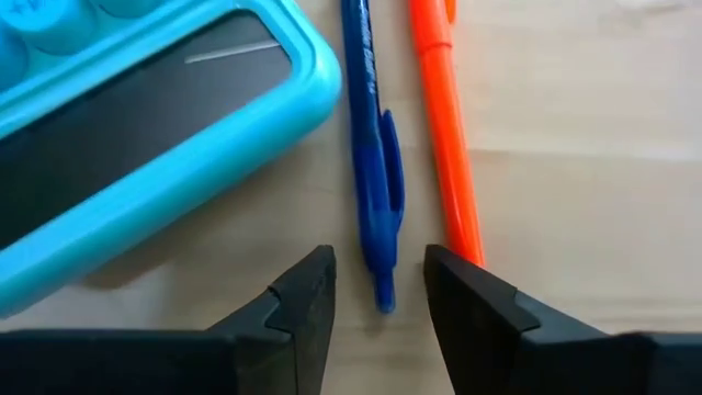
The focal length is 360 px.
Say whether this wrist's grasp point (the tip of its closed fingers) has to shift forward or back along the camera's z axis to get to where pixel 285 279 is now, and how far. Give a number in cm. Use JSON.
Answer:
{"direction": "back", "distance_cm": 3.2}

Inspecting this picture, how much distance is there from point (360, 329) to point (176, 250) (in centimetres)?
6.2

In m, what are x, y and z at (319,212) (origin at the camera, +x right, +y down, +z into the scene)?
(-0.011, 0.004, 0.114)

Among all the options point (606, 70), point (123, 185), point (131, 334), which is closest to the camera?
point (131, 334)

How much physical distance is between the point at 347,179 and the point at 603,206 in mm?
89

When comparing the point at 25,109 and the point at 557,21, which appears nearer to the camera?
the point at 25,109

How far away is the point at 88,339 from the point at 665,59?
18.2 centimetres

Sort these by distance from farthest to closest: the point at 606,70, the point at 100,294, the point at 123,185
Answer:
1. the point at 606,70
2. the point at 100,294
3. the point at 123,185

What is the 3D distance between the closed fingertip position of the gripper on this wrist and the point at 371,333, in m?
0.023

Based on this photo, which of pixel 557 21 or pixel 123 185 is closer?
pixel 123 185

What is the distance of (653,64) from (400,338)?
0.135 metres

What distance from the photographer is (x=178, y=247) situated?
0.357 ft

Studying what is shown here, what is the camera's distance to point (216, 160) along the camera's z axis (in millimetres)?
85

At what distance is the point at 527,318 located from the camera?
0.203ft

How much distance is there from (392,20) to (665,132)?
0.106 m

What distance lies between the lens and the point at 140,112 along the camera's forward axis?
89 millimetres

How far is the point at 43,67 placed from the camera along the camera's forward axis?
3.60 inches

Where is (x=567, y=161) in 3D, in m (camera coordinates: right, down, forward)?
(0.075, -0.013, 0.123)

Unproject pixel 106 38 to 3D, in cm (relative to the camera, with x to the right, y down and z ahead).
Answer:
(-6.4, -4.2, 9.1)

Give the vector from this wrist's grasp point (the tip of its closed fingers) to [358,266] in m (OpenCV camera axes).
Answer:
(-0.009, 0.002, 0.003)

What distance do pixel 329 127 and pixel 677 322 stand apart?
13.5 cm

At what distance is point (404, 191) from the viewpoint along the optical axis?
11.2 centimetres

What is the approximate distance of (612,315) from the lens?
0.387 feet

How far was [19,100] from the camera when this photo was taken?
0.289 ft

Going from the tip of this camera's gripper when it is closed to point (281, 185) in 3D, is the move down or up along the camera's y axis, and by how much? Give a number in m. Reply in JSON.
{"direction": "up", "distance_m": 0.024}

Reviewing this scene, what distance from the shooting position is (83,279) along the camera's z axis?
4.21 inches
